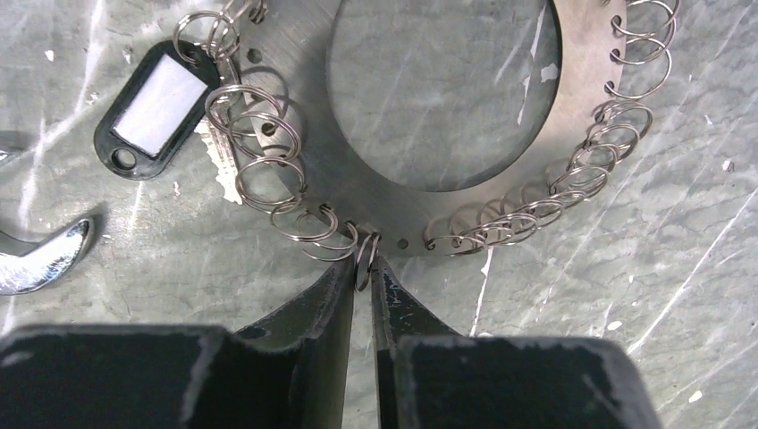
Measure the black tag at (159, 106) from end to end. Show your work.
Actual span ≈ 4.8 cm
Edges: (114, 172), (199, 48)
Apparent span = √((199 - 114)² + (172 - 48)²) = 150 px
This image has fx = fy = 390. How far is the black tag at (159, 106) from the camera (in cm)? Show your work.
Distance from the camera = focal length × actual span / apparent span = 390 × 4.8 / 150 = 12.5 cm
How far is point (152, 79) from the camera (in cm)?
11.6
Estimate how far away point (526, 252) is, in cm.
17.5
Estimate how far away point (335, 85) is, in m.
0.131
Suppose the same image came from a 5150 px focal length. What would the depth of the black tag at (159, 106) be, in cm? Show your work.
Distance from the camera = focal length × actual span / apparent span = 5150 × 4.8 / 150 = 164.8 cm
